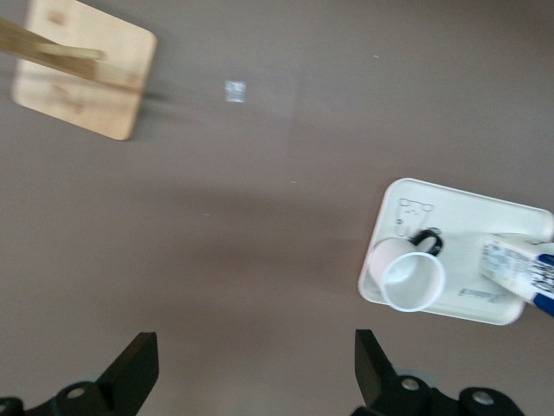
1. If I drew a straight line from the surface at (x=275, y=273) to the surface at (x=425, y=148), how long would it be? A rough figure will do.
About 12 inches.
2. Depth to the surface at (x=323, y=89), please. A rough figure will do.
About 20 inches.
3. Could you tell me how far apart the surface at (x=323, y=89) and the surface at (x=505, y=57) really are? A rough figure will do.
About 11 inches.
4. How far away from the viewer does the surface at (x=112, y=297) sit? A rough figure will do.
About 22 inches.
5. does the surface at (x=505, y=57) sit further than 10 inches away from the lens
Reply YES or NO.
YES.
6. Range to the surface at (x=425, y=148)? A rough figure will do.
About 21 inches.
